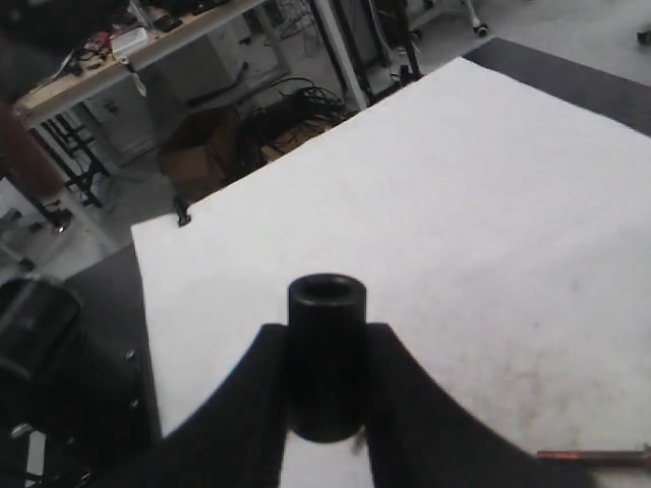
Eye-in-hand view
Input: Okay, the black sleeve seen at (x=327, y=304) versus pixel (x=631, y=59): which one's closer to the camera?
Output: the black sleeve seen at (x=327, y=304)
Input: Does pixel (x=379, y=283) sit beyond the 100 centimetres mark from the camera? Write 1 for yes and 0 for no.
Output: 0
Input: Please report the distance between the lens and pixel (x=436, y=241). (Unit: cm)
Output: 54.8 centimetres
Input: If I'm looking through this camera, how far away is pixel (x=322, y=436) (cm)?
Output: 11.0 centimetres
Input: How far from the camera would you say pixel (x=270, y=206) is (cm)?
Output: 71.7 centimetres
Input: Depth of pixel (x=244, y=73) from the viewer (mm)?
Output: 2970 millimetres
